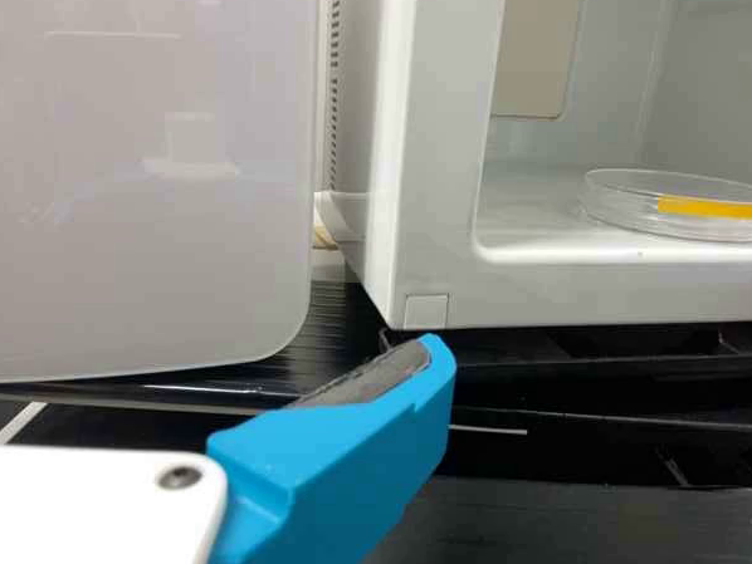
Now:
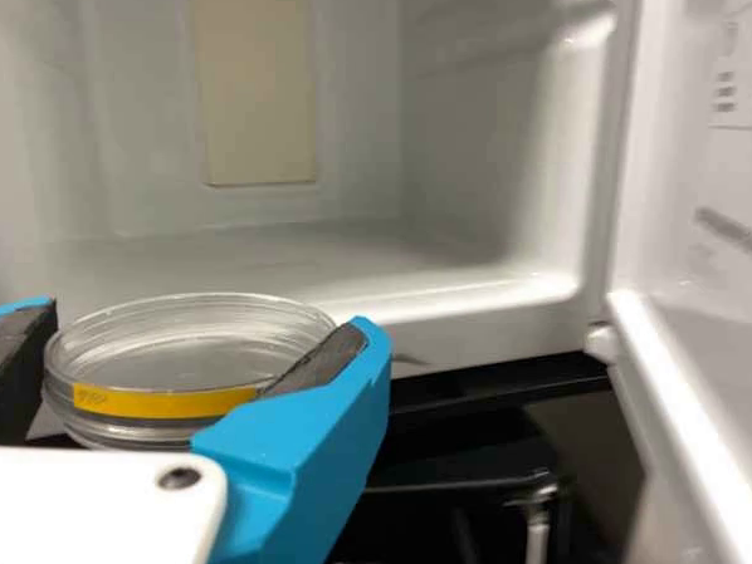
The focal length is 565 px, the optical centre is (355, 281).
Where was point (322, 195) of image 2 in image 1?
[568, 133]
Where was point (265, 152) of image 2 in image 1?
[522, 82]
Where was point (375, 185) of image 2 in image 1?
[623, 127]
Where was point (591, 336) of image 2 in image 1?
out of view
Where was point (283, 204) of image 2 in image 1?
[527, 139]
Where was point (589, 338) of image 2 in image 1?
out of view
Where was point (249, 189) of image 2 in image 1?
[498, 120]
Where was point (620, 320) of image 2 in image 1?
out of view
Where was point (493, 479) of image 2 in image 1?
out of view
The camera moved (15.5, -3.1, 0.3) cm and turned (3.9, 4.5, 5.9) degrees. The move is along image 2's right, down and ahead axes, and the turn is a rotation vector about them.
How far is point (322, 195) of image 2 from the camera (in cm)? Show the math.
Same point in image 1: (568, 133)
Lens distortion: small
Corrected for the turn = (568, 133) rotated by (-3.9, -4.5, -5.9) degrees = (502, 159)
Shift in x = 502 - 322 = 180 px
Pixels from centre = 502 - 355 = 147 px
Depth = (focal length * move right - pixels from centre * move ahead) / shift = (565 * 15.5 - 147 * 0.3) / 180 = (8757.5 - 44.1) / 180 = 8713.4 / 180 = 48.4 cm
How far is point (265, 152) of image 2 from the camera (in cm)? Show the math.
Same point in image 1: (522, 82)
Lens distortion: small
Corrected for the turn = (522, 82) rotated by (-3.9, -4.5, -5.9) degrees = (453, 114)
Shift in x = 453 - 265 = 188 px
Pixels from centre = 453 - 355 = 98 px
Depth = (focal length * move right - pixels from centre * move ahead) / shift = (565 * 15.5 - 98 * 0.3) / 188 = (8757.5 - 29.4) / 188 = 8728.1 / 188 = 46.4 cm
